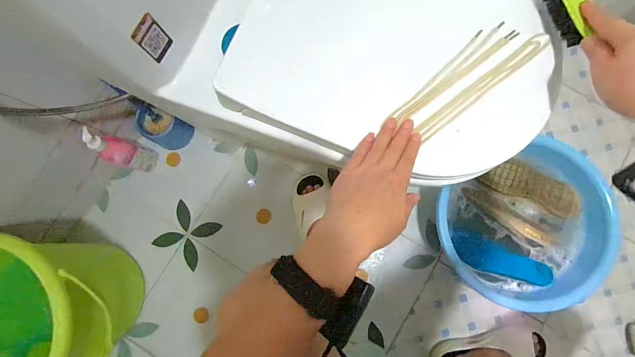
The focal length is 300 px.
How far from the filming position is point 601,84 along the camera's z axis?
0.330m

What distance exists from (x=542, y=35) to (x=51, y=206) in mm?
996

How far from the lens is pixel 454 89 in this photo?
39.4 cm

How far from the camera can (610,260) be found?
64.3cm

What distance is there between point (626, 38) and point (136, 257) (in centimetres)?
100.0

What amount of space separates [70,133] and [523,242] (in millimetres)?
1099

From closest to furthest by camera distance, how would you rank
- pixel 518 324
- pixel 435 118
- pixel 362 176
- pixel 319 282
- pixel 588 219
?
pixel 319 282
pixel 362 176
pixel 435 118
pixel 588 219
pixel 518 324

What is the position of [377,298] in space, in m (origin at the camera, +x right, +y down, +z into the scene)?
(0.155, 0.312, 0.786)

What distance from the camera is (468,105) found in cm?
39.4

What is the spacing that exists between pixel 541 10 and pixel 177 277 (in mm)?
928

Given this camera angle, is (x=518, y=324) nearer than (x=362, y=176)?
No

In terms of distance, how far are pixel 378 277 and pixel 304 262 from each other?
56.1 cm

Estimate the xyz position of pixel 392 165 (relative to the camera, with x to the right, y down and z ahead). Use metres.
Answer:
(0.087, -0.015, 0.349)

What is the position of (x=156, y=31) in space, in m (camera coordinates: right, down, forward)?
(-0.199, -0.182, 0.374)

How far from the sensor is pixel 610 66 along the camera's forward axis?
1.051 ft

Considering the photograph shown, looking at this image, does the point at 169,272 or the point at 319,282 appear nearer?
the point at 319,282

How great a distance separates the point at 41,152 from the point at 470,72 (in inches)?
32.27

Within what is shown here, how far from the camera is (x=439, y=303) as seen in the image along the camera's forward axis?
78.3 cm

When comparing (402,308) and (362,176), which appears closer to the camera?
(362,176)

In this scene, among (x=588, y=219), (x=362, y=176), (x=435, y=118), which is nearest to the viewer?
(x=362, y=176)

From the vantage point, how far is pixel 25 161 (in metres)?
0.595

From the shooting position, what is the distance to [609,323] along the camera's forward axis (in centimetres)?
73.7

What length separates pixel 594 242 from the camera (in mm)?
659
